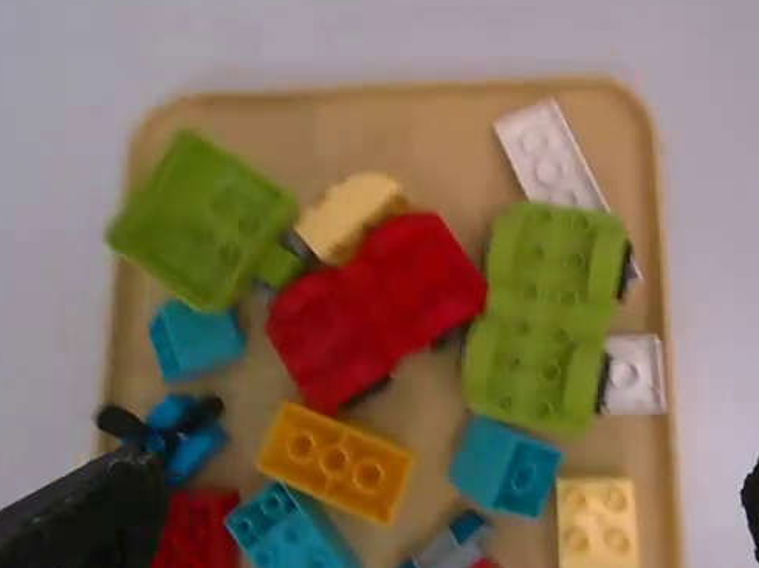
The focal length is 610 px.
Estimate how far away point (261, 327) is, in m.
0.301
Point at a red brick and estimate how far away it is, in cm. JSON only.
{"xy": [192, 553], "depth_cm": 26.4}
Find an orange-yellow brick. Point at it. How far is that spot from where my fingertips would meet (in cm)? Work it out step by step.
Where the fingertips would meet: pixel (453, 479), depth ≈ 9.5 cm
Orange-yellow brick: pixel (336, 463), depth ≈ 26.3 cm
Forward = object depth - fingertip depth = 26.3 - 9.5 = 16.8 cm
Right of the fingertips ≈ -5.0 cm
Down from the fingertips ≈ 5.5 cm
Total distance = √(forward² + right² + down²) = √(16.8² + (-5.0)² + 5.5²) = 18.4 cm
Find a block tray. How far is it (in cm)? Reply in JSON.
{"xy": [665, 395], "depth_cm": 26.6}
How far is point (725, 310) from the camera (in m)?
0.280
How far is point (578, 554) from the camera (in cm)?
24.7
